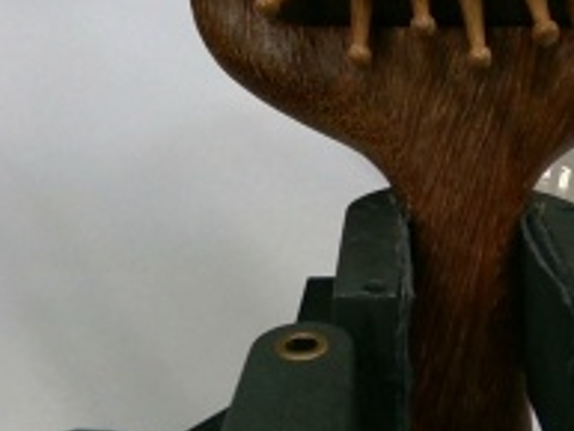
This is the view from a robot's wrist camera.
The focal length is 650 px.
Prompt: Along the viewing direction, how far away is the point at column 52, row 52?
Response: 0.427 meters.

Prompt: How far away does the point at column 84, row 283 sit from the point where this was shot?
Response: 0.263 meters.

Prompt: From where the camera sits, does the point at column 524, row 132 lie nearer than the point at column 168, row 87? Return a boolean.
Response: True

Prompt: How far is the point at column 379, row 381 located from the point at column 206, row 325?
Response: 0.177 meters.

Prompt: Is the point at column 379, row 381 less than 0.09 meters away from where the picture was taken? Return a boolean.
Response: True

